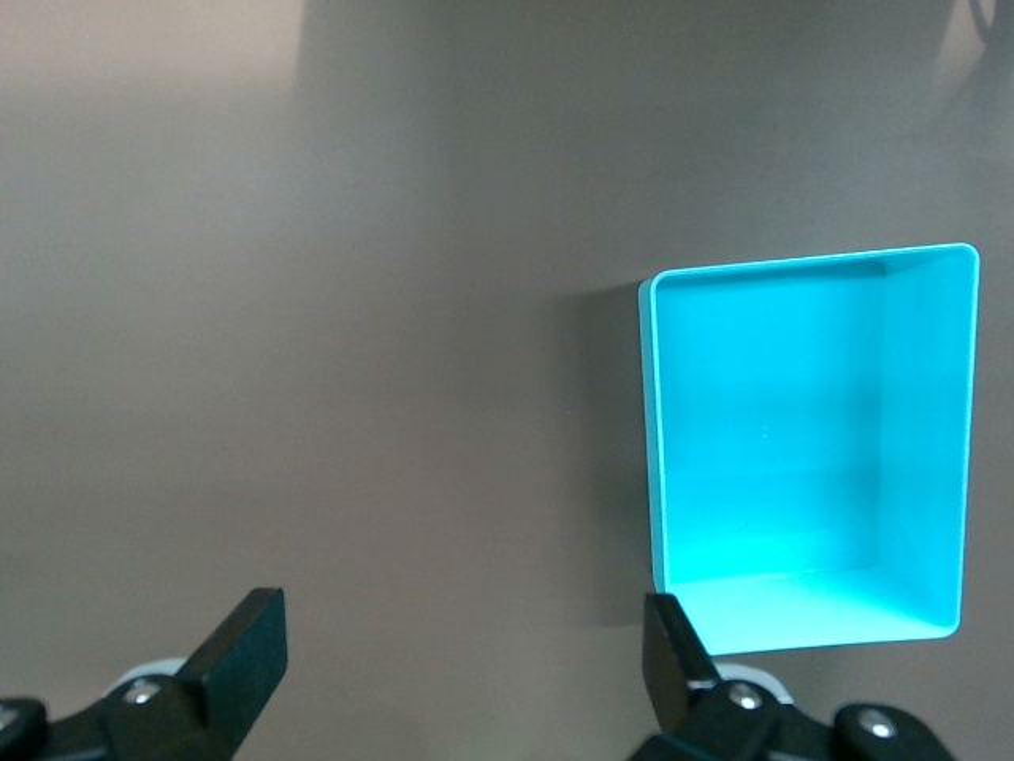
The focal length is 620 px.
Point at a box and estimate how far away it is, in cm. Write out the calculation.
Location: (808, 381)
Endpoints: (808, 259), (827, 644)
Size in the image = sqrt((827 - 808)^2 + (644 - 259)^2) = 385 px
Real size: about 32.7 cm
Depth = focal length * real size / size in the image = 620 * 32.7 / 385 = 52.7 cm
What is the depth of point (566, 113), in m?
0.525
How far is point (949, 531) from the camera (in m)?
0.501
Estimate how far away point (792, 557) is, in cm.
59.4
